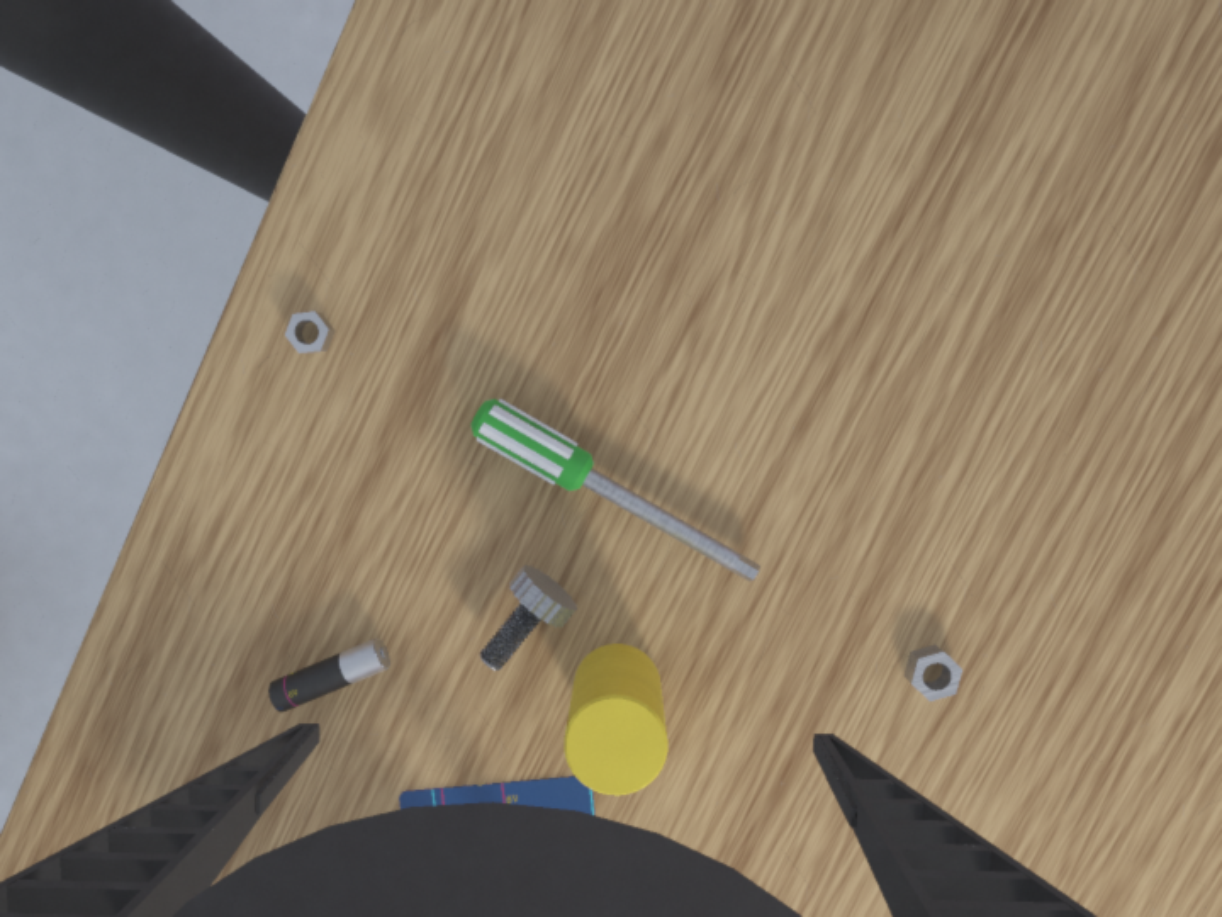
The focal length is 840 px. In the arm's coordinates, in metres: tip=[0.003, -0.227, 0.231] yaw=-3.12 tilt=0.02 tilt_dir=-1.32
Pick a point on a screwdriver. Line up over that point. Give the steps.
Screwdriver: at (577, 471)
Going straight down, the gripper lands at: (596, 552)
Offset right in the image: about -0.007 m
Offset up in the image: about 0.037 m
Image right, in the arm's axes = (cos(yaw), sin(yaw)) = (cos(-3.12), sin(-3.12)) = (-1.000, -0.022)
Image up, in the arm's axes = (-sin(yaw), cos(yaw)) = (0.022, -1.000)
Move = offset right * image right + offset up * image up = -0.007 * (-1.000, -0.022) + 0.037 * (0.022, -1.000) = (0.008, -0.037) m
Goal = tip + move = (0.003, -0.227) + (0.008, -0.037) = (0.011, -0.264) m
Distance to move = sqrt(0.008^2 + (-0.037)^2) = 0.038 m
Lined up before the move (within 0.02 m)? 0.038 >= 0.02, so no
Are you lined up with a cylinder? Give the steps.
Cylinder: at (616, 720)
Going straight down, the gripper lands at: (596, 552)
Offset right in the image: about 0.011 m
Offset up in the image: about -0.049 m
Image right, in the arm's axes = (cos(yaw), sin(yaw)) = (cos(-3.12), sin(-3.12)) = (-1.000, -0.022)
Image up, in the arm's axes = (-sin(yaw), cos(yaw)) = (0.022, -1.000)
Move = offset right * image right + offset up * image up = 0.011 * (-1.000, -0.022) + (-0.049) * (0.022, -1.000) = (-0.012, 0.049) m
Goal = tip + move = (0.003, -0.227) + (-0.012, 0.049) = (-0.009, -0.178) m
Distance to move = sqrt((-0.012)^2 + 0.049^2) = 0.050 m
Lined up (within 0.02 m)? 0.050 >= 0.02, so no
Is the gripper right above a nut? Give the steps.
Nut: at (297, 328)
Going straight down, the gripper lands at: (596, 552)
Offset right in the image: about -0.126 m
Offset up in the image: about 0.093 m
Image right, in the arm's axes = (cos(yaw), sin(yaw)) = (cos(-3.12), sin(-3.12)) = (-1.000, -0.022)
Image up, in the arm's axes = (-sin(yaw), cos(yaw)) = (0.022, -1.000)
Move = offset right * image right + offset up * image up = -0.126 * (-1.000, -0.022) + 0.093 * (0.022, -1.000) = (0.128, -0.090) m
Goal = tip + move = (0.003, -0.227) + (0.128, -0.090) = (0.131, -0.317) m
Distance to move = sqrt(0.128^2 + (-0.090)^2) = 0.156 m
Lined up (within 0.02 m)? 0.156 >= 0.02, so no
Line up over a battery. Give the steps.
Battery: at (328, 675)
Going straight down, the gripper lands at: (596, 552)
Offset right in the image: about -0.111 m
Offset up in the image: about -0.052 m
Image right, in the arm's axes = (cos(yaw), sin(yaw)) = (cos(-3.12), sin(-3.12)) = (-1.000, -0.022)
Image up, in the arm's axes = (-sin(yaw), cos(yaw)) = (0.022, -1.000)
Move = offset right * image right + offset up * image up = -0.111 * (-1.000, -0.022) + (-0.052) * (0.022, -1.000) = (0.110, 0.054) m
Goal = tip + move = (0.003, -0.227) + (0.110, 0.054) = (0.113, -0.173) m
Distance to move = sqrt(0.110^2 + 0.054^2) = 0.123 m
Lined up before the move (within 0.02 m)? 0.123 >= 0.02, so no
